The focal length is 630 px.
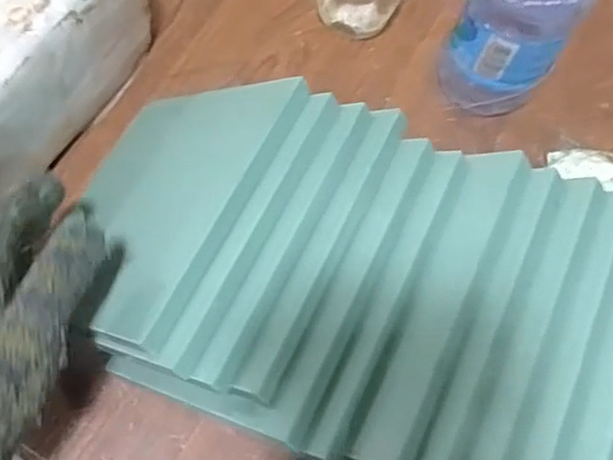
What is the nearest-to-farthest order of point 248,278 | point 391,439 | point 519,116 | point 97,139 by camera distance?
point 391,439, point 248,278, point 97,139, point 519,116

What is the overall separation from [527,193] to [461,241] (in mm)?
41

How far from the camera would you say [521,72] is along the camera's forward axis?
429 mm

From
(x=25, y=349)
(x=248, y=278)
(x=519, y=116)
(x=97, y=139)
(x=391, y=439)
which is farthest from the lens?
(x=519, y=116)

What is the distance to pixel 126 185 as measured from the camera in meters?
0.375

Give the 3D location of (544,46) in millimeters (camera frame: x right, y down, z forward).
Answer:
(141, -112, 408)

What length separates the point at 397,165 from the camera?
0.340m

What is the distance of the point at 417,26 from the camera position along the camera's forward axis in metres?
0.508

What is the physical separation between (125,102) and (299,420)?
27.5cm

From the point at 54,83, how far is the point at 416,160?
0.217 metres

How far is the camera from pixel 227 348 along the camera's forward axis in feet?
0.941

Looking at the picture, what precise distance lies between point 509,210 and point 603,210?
0.044 metres

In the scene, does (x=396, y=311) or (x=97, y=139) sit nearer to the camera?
(x=396, y=311)

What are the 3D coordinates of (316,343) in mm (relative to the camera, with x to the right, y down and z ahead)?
(3, 53, 295)

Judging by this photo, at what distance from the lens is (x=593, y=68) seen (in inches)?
19.54

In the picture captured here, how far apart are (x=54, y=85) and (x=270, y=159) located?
0.147 meters

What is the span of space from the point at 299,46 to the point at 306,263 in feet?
0.771

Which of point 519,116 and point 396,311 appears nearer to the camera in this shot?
point 396,311

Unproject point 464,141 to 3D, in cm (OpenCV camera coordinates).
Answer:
(10.7, -6.2, 46.1)

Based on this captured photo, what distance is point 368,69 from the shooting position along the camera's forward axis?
1.576 ft

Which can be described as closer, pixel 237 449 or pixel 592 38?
pixel 237 449

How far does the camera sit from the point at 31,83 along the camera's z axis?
34.4 centimetres

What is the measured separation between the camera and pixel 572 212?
1.067 feet
